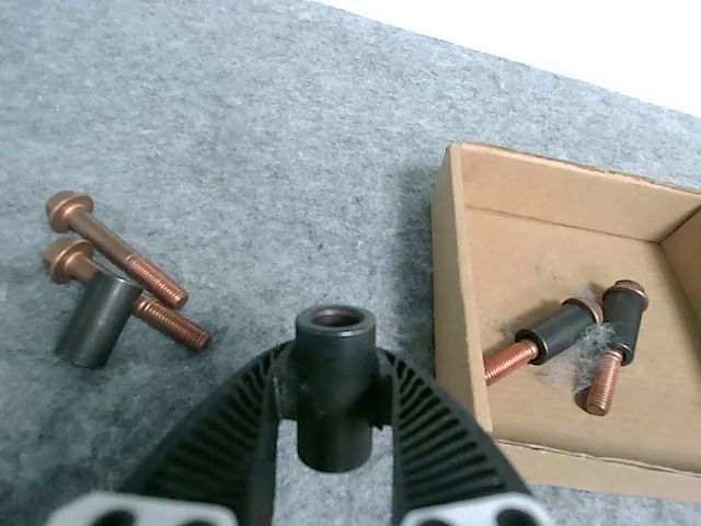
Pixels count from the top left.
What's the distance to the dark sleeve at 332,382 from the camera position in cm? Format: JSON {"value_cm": 11.1}
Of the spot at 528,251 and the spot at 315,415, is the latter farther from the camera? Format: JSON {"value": false}
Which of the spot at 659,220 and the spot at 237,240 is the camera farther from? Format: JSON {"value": "spot at 659,220"}
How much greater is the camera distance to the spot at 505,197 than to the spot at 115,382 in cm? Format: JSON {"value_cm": 9.2}
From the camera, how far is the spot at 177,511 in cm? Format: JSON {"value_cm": 7.1}
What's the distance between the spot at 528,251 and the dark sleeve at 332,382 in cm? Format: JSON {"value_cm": 18.8}
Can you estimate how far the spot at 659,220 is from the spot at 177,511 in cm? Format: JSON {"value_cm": 29.4}
